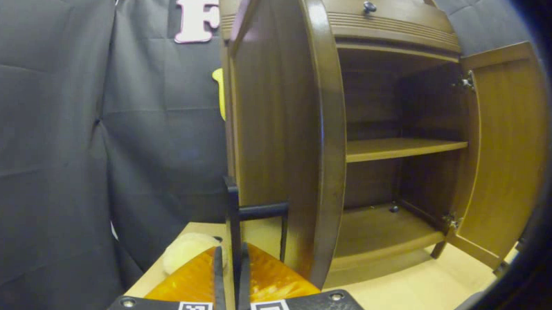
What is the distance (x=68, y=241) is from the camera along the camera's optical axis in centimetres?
47.6

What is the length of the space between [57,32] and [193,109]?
2.499 feet

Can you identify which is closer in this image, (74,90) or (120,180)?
(74,90)

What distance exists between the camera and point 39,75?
1.253 feet

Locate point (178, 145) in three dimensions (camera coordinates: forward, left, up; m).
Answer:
(0.900, 0.425, 0.043)

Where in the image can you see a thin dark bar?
(233, 216)

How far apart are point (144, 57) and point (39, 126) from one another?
622 mm

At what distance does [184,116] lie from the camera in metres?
0.893

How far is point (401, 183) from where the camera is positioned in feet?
2.613

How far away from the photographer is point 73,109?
57.4 cm

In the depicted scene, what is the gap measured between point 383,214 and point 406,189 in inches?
6.29

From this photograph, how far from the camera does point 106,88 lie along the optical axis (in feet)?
2.535

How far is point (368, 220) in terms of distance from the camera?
689 millimetres

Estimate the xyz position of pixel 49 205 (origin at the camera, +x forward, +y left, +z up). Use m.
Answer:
(0.429, 0.728, -0.225)

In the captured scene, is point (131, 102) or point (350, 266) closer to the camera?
point (350, 266)

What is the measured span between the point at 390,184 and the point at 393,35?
63.4 cm

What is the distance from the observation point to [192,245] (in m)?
0.538
